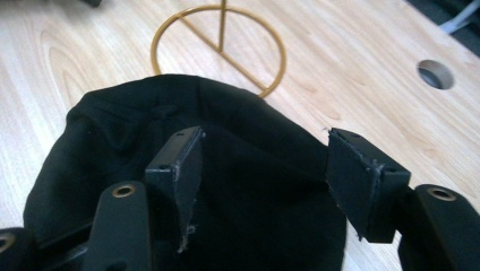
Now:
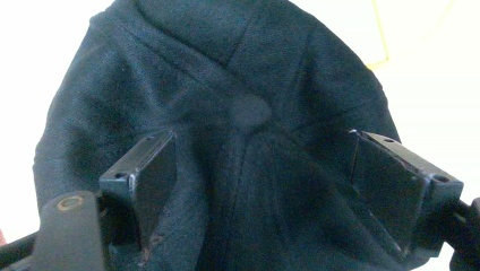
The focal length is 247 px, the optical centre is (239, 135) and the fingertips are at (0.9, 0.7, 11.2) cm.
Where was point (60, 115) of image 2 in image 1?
[48, 165]
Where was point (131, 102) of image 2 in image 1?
[98, 153]
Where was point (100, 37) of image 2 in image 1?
[75, 117]
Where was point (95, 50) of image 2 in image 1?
[72, 125]
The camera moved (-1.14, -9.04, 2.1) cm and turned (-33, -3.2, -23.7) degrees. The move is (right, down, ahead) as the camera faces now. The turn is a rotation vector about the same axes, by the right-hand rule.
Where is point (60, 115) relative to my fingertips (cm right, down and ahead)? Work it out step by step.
Same point in image 1: (48, 165)
Lens distortion: small
Without the rotation = (48, 165) rotated by (33, 3.2, 23.7) degrees = (70, -76)
Disparity in y = -76 - 115 = -191 px
Pixels from centre = -76 - 135 = -211 px
Depth = (focal length * move down - pixels from centre * move ahead) / disparity = (247 * (-9.04) - (-211) * 2.1) / (-191) = (-2232.88 - (-443.1)) / (-191) = -1789.78 / (-191) = 9.4 cm
Right of the camera = (x - centre x) * depth / focal length = (60 - 239) * 9.4 / 247 = -6.8 cm
Down from the camera = (y - centre y) * depth / focal length = (115 - 135) * 9.4 / 247 = -0.8 cm
Offset = (right, down, depth) - fingertips = (-6.8, -0.8, 9.4) - (0.9, 0.7, 11.2) = (-7.7, -1.5, -1.8) cm
Is that point where the fingertips would close? no
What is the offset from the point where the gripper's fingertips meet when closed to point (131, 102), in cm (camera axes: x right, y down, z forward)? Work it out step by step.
Same point in image 1: (98, 153)
Lens distortion: small
Without the rotation = (98, 153) rotated by (33, 3.2, 23.7) degrees = (126, -67)
Disparity in y = -67 - 102 = -169 px
Pixels from centre = -67 - 135 = -202 px
Depth = (focal length * move down - pixels from centre * move ahead) / disparity = (247 * (-9.04) - (-202) * 2.1) / (-169) = (-2232.88 - (-424.2)) / (-169) = -1808.68 / (-169) = 10.7 cm
Right of the camera = (x - centre x) * depth / focal length = (131 - 239) * 10.7 / 247 = -4.7 cm
Down from the camera = (y - centre y) * depth / focal length = (102 - 135) * 10.7 / 247 = -1.4 cm
Offset = (right, down, depth) - fingertips = (-4.7, -1.4, 10.7) - (0.9, 0.7, 11.2) = (-5.6, -2.1, -0.5) cm
Is that point where the fingertips would close? no
